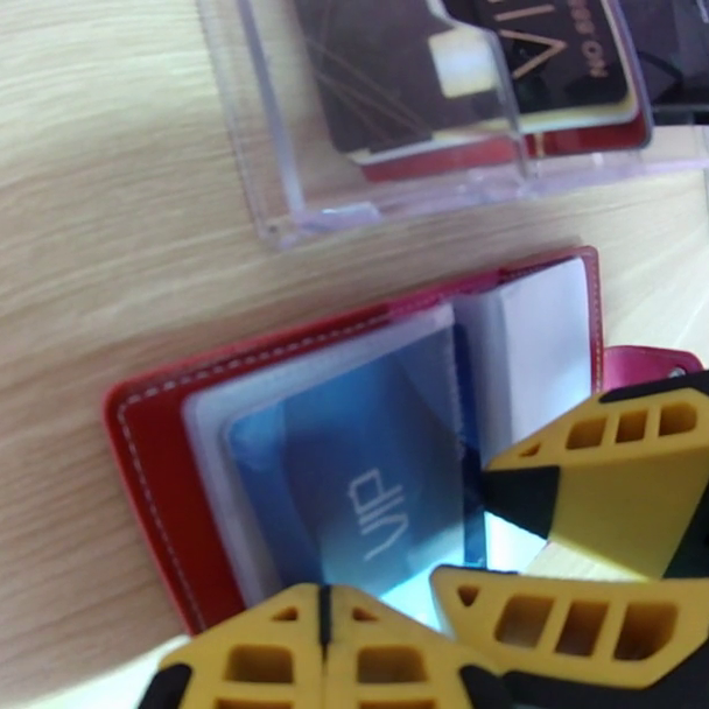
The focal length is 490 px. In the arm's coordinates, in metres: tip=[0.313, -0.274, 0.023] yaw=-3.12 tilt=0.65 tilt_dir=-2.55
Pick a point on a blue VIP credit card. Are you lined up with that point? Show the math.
Blue VIP credit card: pixel (349, 467)
Going straight down, the gripper lands at: (292, 570)
Gap right in the image ≈ 0.006 m
Gap up in the image ≈ 0.028 m
Image right, in the arm's axes = (cos(yaw), sin(yaw)) = (cos(-3.12), sin(-3.12)) = (-1.000, -0.022)
Image up, in the arm's axes = (-sin(yaw), cos(yaw)) = (0.022, -1.000)
Move = gap right × image right + gap up × image up = 0.006 × (-1.000, -0.022) + 0.028 × (0.022, -1.000) = (-0.005, -0.028) m
Goal = tip + move = (0.313, -0.274) + (-0.005, -0.028) = (0.308, -0.302) m
Length of the move = √((-0.005)² + (-0.028)²) = 0.028 m
Lined up (within 0.02 m)? 0.028 ≥ 0.02, so no
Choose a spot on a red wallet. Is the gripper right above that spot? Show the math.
Red wallet: pixel (145, 422)
Going straight down, the gripper lands at: (292, 570)
Gap right in the image ≈ -0.030 m
Gap up in the image ≈ 0.040 m
Image right, in the arm's axes = (cos(yaw), sin(yaw)) = (cos(-3.12), sin(-3.12)) = (-1.000, -0.022)
Image up, in the arm's axes = (-sin(yaw), cos(yaw)) = (0.022, -1.000)
Move = gap right × image right + gap up × image up = -0.030 × (-1.000, -0.022) + 0.040 × (0.022, -1.000) = (0.031, -0.039) m
Goal = tip + move = (0.313, -0.274) + (0.031, -0.039) = (0.344, -0.313) m
Length of the move = √(0.031² + (-0.039)²) = 0.050 m
Lined up (within 0.02 m)? 0.050 ≥ 0.02, so no
